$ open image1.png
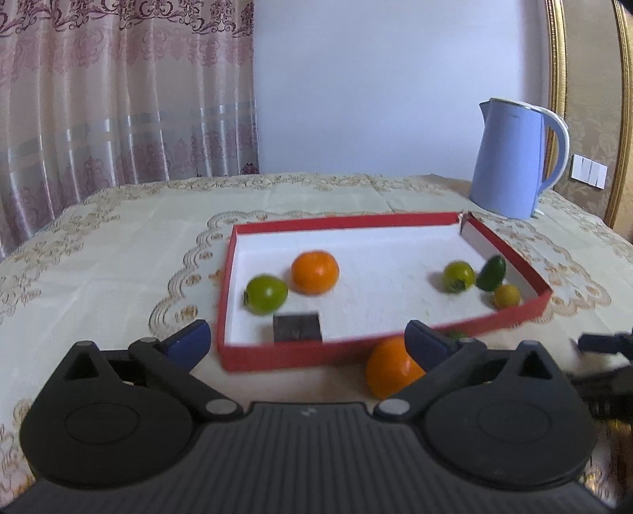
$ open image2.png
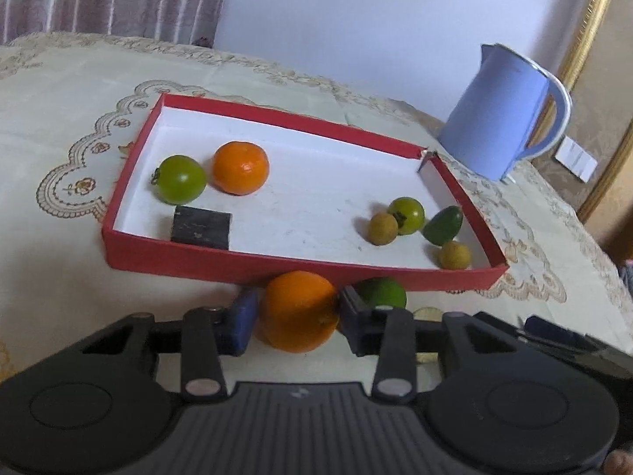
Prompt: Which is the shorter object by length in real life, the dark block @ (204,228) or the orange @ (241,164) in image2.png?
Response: dark block

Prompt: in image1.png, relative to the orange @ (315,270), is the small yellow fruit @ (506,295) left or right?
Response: right

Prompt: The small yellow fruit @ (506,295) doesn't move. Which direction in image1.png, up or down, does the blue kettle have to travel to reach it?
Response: down

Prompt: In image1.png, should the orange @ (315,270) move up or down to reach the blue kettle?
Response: up

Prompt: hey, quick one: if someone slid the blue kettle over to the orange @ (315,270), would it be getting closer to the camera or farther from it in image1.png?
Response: closer

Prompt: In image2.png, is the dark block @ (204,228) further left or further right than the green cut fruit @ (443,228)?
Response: left

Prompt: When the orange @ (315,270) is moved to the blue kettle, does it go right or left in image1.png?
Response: right

